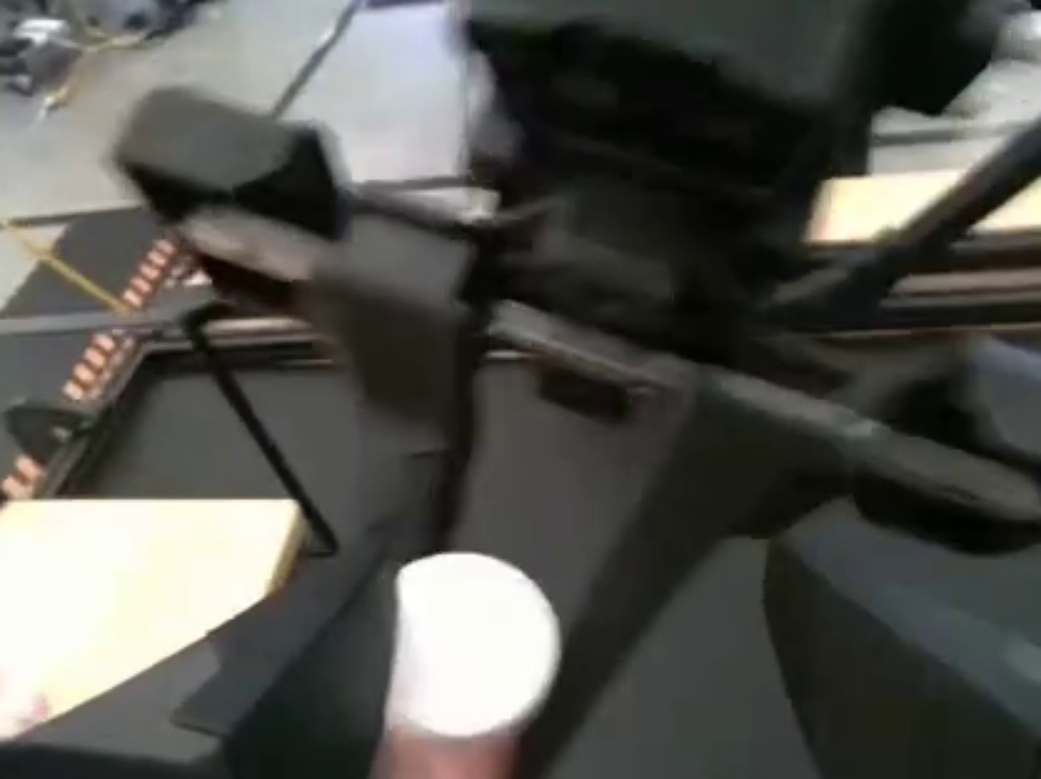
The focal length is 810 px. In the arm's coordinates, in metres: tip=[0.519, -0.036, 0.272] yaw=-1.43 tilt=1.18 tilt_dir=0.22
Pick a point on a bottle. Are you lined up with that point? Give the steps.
Bottle: pixel (458, 692)
Going straight down, the gripper lands at: (608, 657)
Gap right in the picture ≈ -0.017 m
Gap up in the picture ≈ -0.016 m
Picture right, in the arm's axes = (cos(yaw), sin(yaw)) = (cos(-1.43), sin(-1.43)) = (0.140, -0.990)
Picture up, in the arm's axes = (-sin(yaw), cos(yaw)) = (0.990, 0.140)
Move = gap right * picture right + gap up * picture up = -0.017 * (0.140, -0.990) + (-0.016) * (0.990, 0.140) = (-0.018, 0.015) m
New position = tip + move = (0.519, -0.036) + (-0.018, 0.015) = (0.501, -0.021) m
Length of the move = sqrt((-0.018)^2 + 0.015^2) = 0.023 m
Lined up (within 0.02 m)? 0.023 >= 0.02, so no
